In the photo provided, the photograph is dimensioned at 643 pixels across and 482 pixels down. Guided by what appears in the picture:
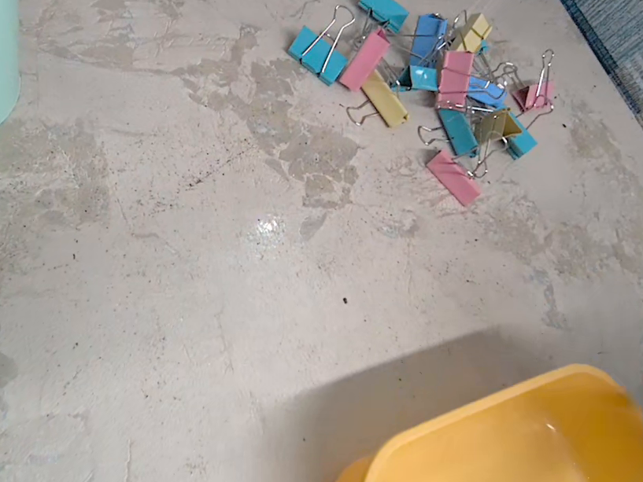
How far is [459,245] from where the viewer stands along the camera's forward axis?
49.1cm

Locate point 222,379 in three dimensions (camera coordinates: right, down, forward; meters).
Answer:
(-0.066, 0.083, 0.334)

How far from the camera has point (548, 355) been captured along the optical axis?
19.18 inches

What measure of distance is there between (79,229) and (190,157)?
0.333ft

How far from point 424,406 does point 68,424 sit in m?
0.248

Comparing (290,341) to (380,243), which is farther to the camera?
(380,243)

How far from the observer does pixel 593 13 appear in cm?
81.3

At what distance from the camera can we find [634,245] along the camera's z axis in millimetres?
621

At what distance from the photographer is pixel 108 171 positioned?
0.351m

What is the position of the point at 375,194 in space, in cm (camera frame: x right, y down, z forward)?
(4.2, -3.7, 46.7)

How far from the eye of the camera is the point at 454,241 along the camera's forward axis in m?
0.491

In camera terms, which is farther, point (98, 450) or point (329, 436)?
point (329, 436)

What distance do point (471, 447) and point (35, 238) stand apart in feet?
1.089

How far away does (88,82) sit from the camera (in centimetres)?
37.3

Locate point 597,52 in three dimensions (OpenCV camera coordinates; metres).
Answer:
(0.382, -0.252, 0.827)

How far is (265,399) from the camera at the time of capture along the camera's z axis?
0.344m

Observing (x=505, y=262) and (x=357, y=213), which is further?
(x=505, y=262)

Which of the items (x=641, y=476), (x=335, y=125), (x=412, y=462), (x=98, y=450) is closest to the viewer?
(x=98, y=450)

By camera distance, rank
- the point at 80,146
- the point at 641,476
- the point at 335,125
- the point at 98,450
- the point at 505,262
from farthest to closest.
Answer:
the point at 505,262 → the point at 335,125 → the point at 641,476 → the point at 80,146 → the point at 98,450

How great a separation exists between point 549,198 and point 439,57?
0.582 ft

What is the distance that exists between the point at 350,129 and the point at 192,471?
0.997ft

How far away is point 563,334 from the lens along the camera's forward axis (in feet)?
1.666

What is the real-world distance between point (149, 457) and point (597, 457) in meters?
0.325
